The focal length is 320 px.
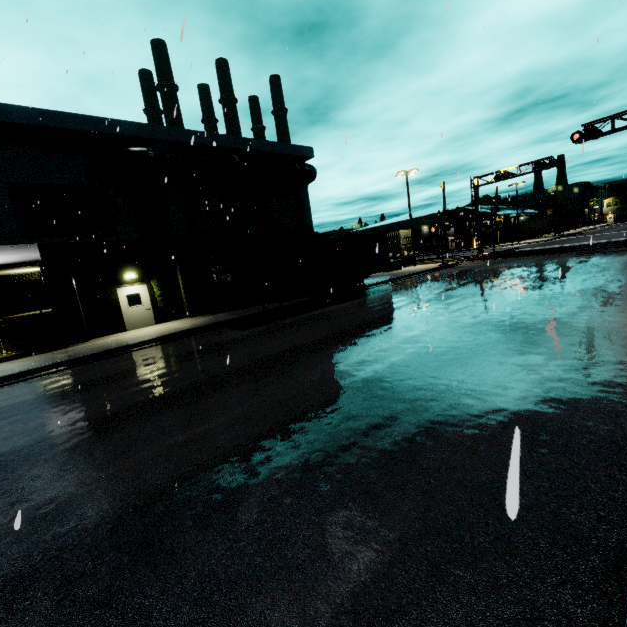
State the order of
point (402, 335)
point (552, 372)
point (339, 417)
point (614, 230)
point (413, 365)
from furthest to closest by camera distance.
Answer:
point (614, 230), point (402, 335), point (413, 365), point (552, 372), point (339, 417)

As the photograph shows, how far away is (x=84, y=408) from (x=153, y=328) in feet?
33.8

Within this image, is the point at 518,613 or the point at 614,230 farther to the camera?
the point at 614,230

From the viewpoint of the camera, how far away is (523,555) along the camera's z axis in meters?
2.64

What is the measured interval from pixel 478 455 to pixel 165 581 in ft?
11.7

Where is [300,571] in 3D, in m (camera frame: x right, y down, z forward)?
(-0.11, 2.24, 2.78)

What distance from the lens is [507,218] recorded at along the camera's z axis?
76.2 m

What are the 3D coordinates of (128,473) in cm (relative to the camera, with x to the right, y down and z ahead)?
(-268, 232, 462)

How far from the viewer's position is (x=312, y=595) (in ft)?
8.41

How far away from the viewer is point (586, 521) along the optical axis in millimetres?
2854

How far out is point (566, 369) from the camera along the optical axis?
5845 millimetres

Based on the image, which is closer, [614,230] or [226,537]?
[226,537]

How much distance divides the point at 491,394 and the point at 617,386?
182 centimetres

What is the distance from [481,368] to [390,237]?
109ft

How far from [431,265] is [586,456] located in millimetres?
31088

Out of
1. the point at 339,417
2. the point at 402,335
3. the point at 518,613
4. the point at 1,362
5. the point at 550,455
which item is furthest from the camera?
the point at 1,362

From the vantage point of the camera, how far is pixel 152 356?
38.8ft

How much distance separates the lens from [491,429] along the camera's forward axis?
439cm

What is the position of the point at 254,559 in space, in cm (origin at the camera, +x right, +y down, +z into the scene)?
(-55, 228, 296)

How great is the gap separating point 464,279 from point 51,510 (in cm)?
2119

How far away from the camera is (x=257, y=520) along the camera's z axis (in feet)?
11.2

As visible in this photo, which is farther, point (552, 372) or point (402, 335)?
point (402, 335)

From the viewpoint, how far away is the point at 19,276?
31.1m
